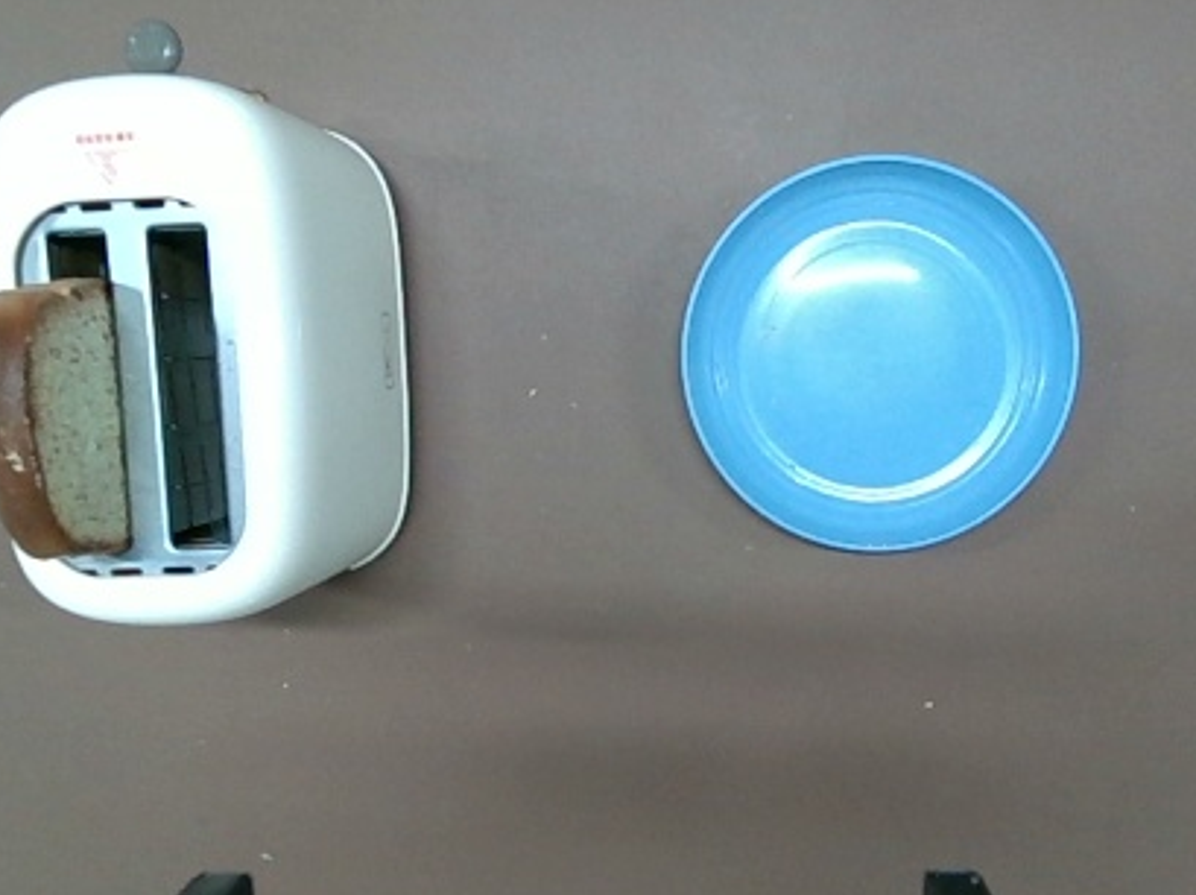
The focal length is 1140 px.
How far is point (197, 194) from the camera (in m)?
0.440
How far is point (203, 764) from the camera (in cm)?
63.3
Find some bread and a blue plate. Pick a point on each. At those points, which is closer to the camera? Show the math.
Bread: at (48, 384), depth: about 40.5 cm
Blue plate: at (878, 337), depth: about 58.1 cm
Comparison: 40.5 < 58.1
Closer to the camera: bread
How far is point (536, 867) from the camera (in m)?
0.629
